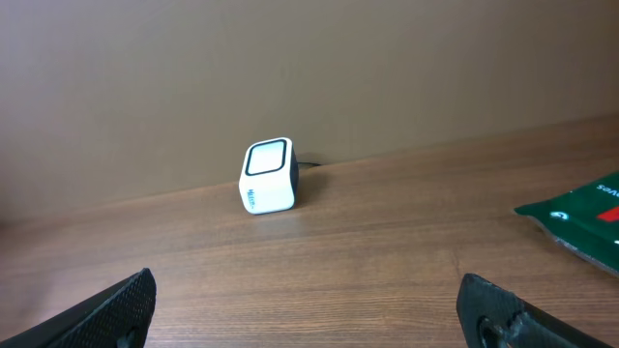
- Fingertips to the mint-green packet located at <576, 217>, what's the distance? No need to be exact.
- 0.37 m
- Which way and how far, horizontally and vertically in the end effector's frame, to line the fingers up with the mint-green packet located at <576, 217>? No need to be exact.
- 0.28 m right / 0.11 m down
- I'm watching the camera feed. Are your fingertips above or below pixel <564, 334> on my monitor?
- above
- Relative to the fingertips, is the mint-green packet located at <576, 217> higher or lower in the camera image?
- higher
